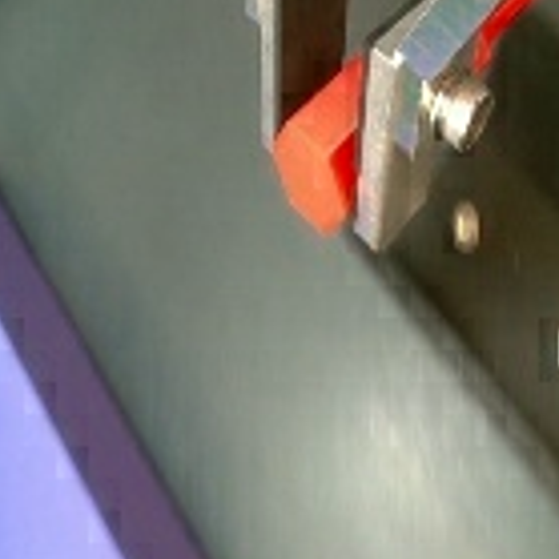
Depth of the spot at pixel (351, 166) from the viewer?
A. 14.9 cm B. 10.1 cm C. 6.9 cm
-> A
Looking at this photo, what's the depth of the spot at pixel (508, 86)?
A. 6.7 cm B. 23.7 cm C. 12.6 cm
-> B
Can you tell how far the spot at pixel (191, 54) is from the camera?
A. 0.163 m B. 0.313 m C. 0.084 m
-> B
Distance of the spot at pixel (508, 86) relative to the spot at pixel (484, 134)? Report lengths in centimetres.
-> 1.6 cm
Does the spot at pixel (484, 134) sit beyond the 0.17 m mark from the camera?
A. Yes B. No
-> A
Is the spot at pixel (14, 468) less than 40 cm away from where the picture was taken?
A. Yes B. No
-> A
